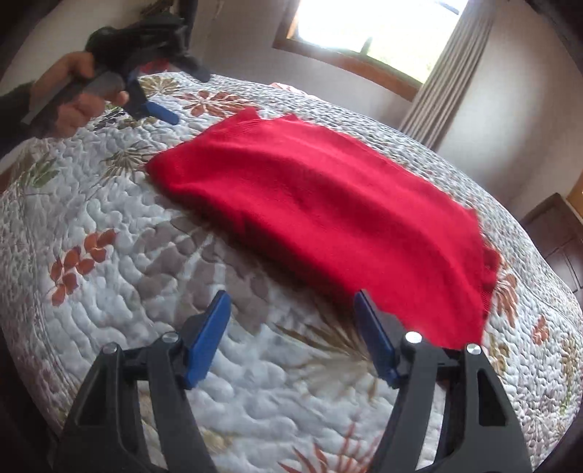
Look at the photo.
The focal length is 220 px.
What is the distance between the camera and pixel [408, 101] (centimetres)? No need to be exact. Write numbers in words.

One hundred forty-one centimetres.

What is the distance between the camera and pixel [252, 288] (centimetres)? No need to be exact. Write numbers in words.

Sixteen centimetres.

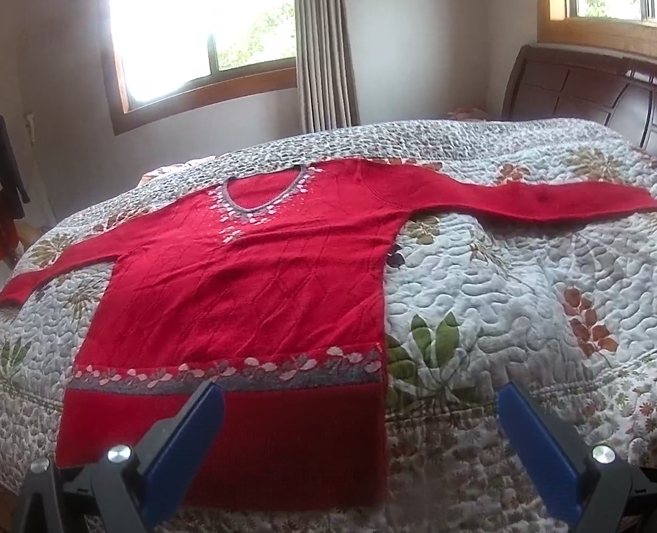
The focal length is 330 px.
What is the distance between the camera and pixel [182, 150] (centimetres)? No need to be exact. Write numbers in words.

Two hundred fifteen centimetres.

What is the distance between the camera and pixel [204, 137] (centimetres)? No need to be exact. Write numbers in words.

Two hundred eleven centimetres.

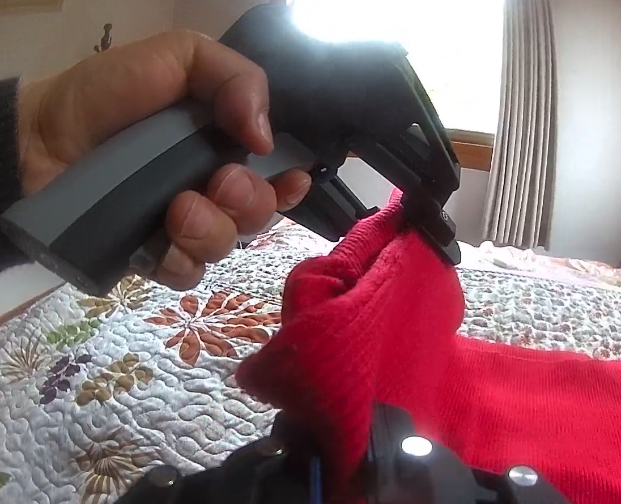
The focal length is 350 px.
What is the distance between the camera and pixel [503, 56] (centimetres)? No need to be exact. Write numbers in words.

One hundred thirty-four centimetres.

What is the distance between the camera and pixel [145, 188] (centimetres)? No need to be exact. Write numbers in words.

Eleven centimetres.

